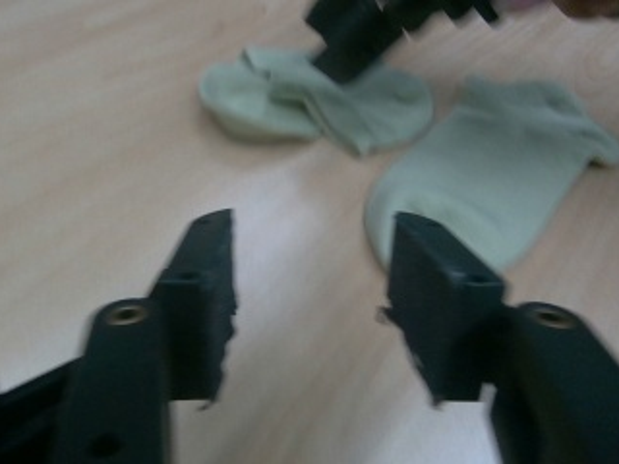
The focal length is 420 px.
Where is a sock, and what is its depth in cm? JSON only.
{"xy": [484, 178], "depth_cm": 22.4}
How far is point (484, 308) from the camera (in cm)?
7.2
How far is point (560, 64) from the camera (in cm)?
30.3
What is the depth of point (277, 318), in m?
0.169
